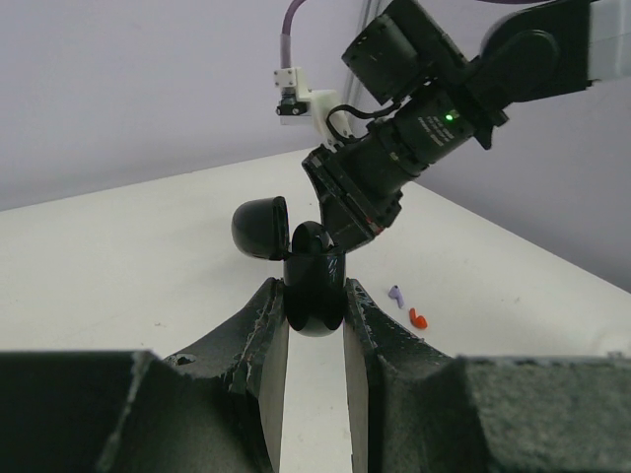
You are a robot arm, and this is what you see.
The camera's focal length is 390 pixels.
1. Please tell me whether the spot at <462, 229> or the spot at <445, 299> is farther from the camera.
The spot at <462, 229>
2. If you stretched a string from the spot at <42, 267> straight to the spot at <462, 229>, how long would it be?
634 mm
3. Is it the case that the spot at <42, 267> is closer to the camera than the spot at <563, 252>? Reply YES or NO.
YES
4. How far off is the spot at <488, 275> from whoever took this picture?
591 mm
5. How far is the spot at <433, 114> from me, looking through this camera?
301 mm
